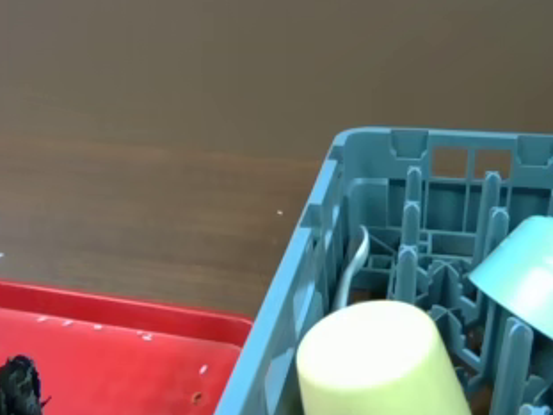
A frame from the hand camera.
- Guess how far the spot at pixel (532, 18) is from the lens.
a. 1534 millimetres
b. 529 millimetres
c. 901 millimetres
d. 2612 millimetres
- b
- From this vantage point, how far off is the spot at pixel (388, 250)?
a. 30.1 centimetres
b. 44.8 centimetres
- b
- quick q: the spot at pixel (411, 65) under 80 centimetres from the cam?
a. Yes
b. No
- a
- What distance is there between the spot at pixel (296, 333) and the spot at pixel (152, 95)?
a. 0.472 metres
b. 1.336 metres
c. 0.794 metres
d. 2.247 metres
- a
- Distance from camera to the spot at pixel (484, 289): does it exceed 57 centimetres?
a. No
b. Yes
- a
